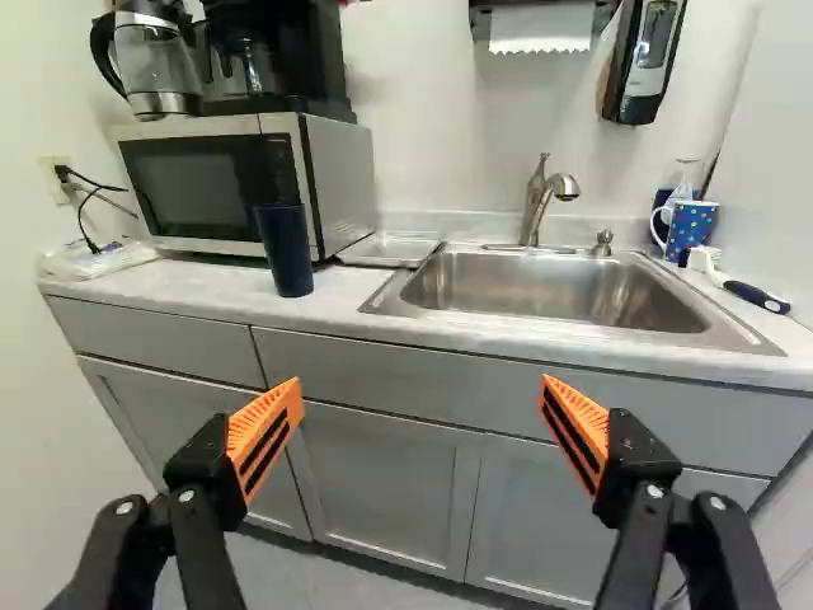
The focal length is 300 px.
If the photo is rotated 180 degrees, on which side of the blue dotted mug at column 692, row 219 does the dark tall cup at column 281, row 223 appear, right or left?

Right

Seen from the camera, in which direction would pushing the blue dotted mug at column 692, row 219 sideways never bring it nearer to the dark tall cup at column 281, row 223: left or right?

Right

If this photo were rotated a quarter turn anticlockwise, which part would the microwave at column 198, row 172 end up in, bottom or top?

Bottom

